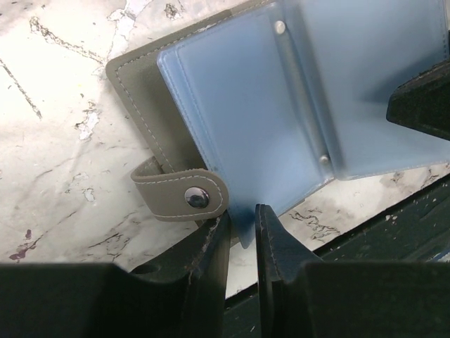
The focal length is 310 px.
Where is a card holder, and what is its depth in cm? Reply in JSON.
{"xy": [284, 77], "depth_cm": 14.1}
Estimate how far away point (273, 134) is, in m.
0.144
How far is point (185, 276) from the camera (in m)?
0.062
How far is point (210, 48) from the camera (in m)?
0.118
